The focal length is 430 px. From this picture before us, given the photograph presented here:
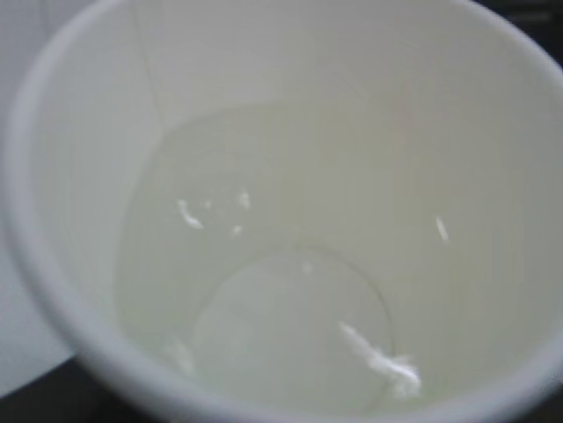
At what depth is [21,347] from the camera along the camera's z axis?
28.8 cm

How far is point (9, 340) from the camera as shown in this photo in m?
0.291

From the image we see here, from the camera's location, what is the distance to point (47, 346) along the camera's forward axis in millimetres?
290
